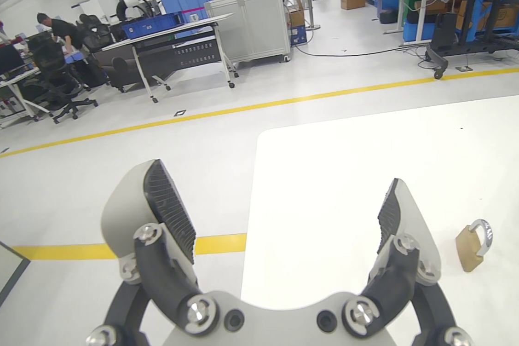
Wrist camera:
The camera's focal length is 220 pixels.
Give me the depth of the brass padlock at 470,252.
23.7 cm
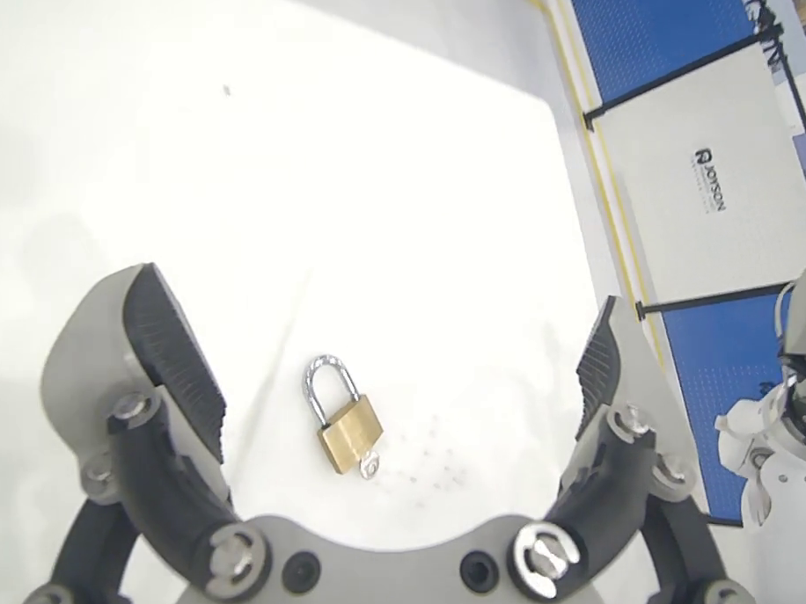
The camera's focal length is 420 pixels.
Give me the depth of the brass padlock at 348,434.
29.1 cm
